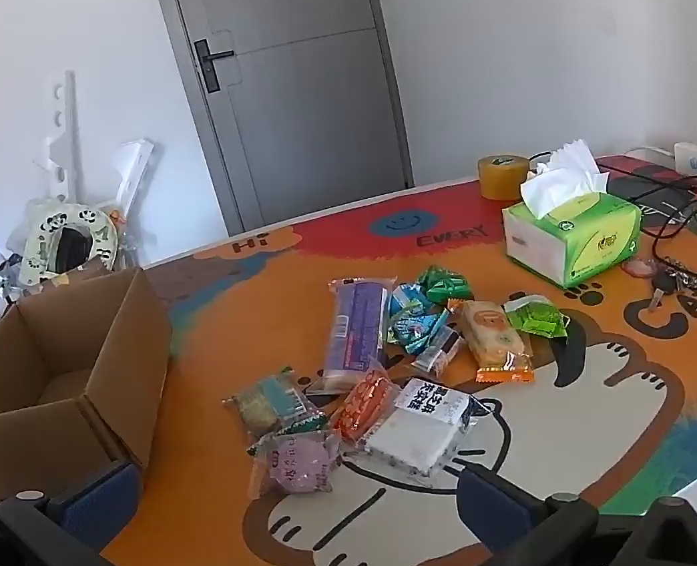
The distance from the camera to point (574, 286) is 467 mm.
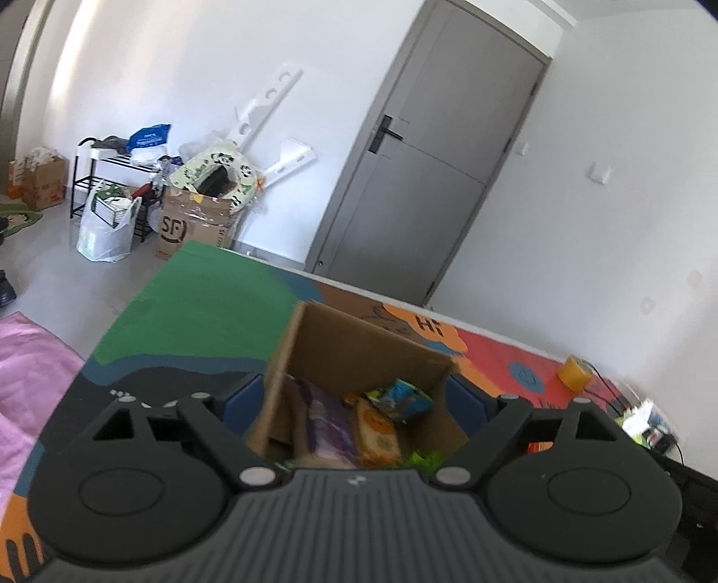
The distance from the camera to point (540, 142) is 1474 mm.
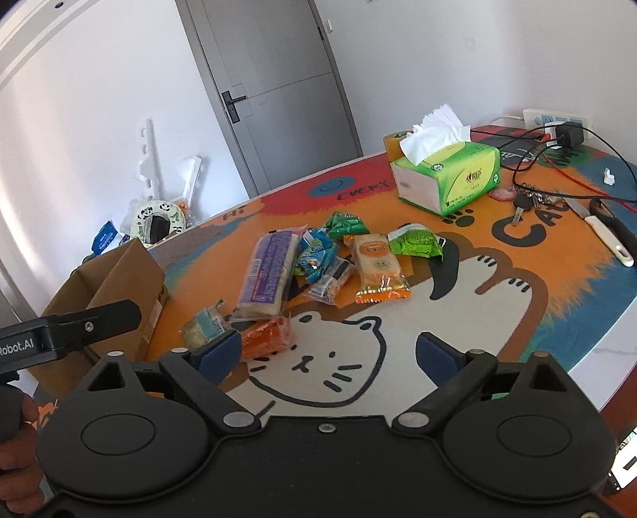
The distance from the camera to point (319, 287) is 276 mm.
